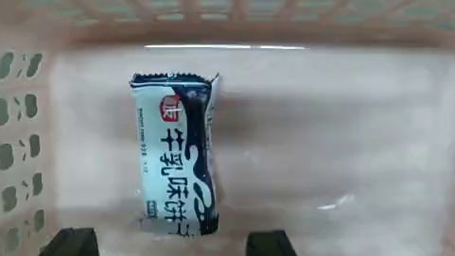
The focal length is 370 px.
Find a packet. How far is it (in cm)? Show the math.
Location: (175, 154)
Endpoints: (174, 73), (175, 233)
Apparent size = sqrt((175 - 174)^2 + (233 - 73)^2) = 160 px
Real size: about 8.8 cm
Distance from the camera = focal length * real size / apparent size = 370 * 8.8 / 160 = 20.4 cm
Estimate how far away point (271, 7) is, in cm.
16.0
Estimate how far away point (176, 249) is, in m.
0.228
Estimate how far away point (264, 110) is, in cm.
21.1
